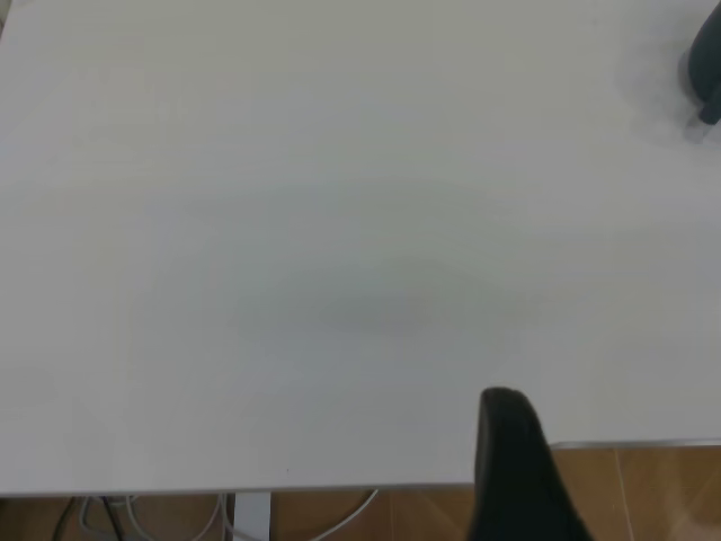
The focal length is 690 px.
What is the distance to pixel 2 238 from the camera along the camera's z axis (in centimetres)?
49.1

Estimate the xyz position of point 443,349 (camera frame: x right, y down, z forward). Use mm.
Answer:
(50, 47, 457)

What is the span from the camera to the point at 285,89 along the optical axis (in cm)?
54.5

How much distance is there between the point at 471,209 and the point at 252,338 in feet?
0.595

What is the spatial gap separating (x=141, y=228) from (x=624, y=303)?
340 mm

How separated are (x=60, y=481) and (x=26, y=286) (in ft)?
0.450

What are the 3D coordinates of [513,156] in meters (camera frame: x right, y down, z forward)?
(0.109, -0.092, 0.519)

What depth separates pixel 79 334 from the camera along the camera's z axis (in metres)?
0.462

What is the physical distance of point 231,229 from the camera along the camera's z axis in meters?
0.495

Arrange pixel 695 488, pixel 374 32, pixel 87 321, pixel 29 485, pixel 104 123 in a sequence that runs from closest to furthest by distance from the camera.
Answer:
pixel 29 485 → pixel 87 321 → pixel 104 123 → pixel 374 32 → pixel 695 488

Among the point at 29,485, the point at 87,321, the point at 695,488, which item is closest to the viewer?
the point at 29,485

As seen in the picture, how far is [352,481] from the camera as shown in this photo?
0.425 m

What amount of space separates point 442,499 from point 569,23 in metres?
0.794

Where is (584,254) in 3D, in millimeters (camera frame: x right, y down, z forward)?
(151, -17, 485)

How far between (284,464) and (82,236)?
21.9cm

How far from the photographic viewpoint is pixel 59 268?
482 mm

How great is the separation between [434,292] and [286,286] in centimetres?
10.2

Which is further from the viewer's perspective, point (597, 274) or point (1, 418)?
point (597, 274)

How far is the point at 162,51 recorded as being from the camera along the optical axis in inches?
22.08

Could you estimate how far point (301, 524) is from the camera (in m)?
1.111

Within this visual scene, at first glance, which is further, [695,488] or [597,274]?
[695,488]

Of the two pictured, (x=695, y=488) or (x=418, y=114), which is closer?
(x=418, y=114)

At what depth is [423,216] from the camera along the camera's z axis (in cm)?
49.8
